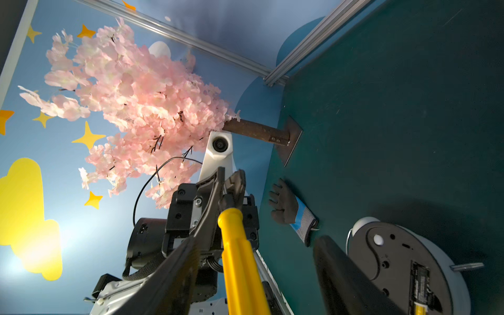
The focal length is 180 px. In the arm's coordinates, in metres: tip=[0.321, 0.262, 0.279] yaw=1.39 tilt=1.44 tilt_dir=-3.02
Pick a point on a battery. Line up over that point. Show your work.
Battery: at (419, 284)
Spot straight below the gripper: (252, 250)
Gap right in the image ~ -0.049 m (measured parallel to the ground, though from here the point appears right of the landing spot)
Gap up in the image ~ 0.008 m (measured parallel to the ground, though from here the point appears below the landing spot)
Image right, in the arm's axes = (cos(yaw), sin(yaw)) = (cos(1.39), sin(1.39)) = (0.180, 0.984)
Image up, in the arm's axes = (-sin(yaw), cos(yaw)) = (-0.984, 0.180)
Move = gap right * image right + gap up * image up = -0.049 * (0.180, 0.984) + 0.008 * (-0.984, 0.180) = (-0.017, -0.047) m
Target = tip + move = (0.321, 0.262) + (-0.017, -0.047) = (0.304, 0.215) m
Length of the move = sqrt((-0.017)**2 + (-0.047)**2) = 0.050 m
Lined up to begin with (within 0.02 m)? 0.050 >= 0.02, so no
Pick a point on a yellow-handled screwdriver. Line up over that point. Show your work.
Yellow-handled screwdriver: at (239, 259)
Spot straight below the gripper: (252, 250)
Gap right in the image ~ -0.002 m
Gap up in the image ~ -0.004 m
Image right, in the arm's axes = (cos(yaw), sin(yaw)) = (cos(1.39), sin(1.39)) = (0.180, 0.984)
Image up, in the arm's axes = (-sin(yaw), cos(yaw)) = (-0.984, 0.180)
Move = gap right * image right + gap up * image up = -0.002 * (0.180, 0.984) + (-0.004) * (-0.984, 0.180) = (0.004, -0.003) m
Target = tip + move = (0.321, 0.262) + (0.004, -0.003) = (0.325, 0.259) m
Length of the move = sqrt(0.004**2 + (-0.003)**2) = 0.005 m
Lined up to begin with (within 0.02 m)? 0.005 < 0.02, so yes
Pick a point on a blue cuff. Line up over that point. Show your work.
Blue cuff: at (301, 214)
Spot straight below the gripper: (252, 250)
Gap right in the image ~ -0.269 m (measured parallel to the ground, though from here the point appears right of the landing spot)
Gap up in the image ~ 0.187 m
Image right, in the arm's axes = (cos(yaw), sin(yaw)) = (cos(1.39), sin(1.39)) = (0.180, 0.984)
Image up, in the arm's axes = (-sin(yaw), cos(yaw)) = (-0.984, 0.180)
Move = gap right * image right + gap up * image up = -0.269 * (0.180, 0.984) + 0.187 * (-0.984, 0.180) = (-0.232, -0.231) m
Target = tip + move = (0.321, 0.262) + (-0.232, -0.231) = (0.089, 0.031) m
Length of the move = sqrt((-0.232)**2 + (-0.231)**2) = 0.327 m
Lined up to begin with (within 0.02 m)? 0.327 >= 0.02, so no
